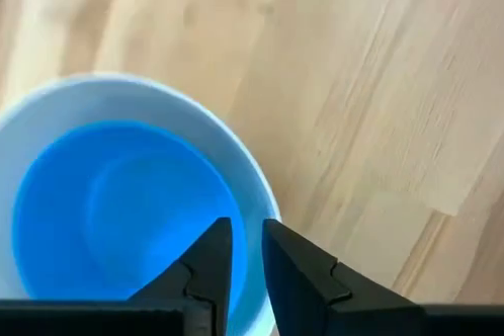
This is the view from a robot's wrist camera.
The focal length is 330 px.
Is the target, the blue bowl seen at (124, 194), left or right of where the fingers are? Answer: left
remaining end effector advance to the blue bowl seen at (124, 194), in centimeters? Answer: 8.6
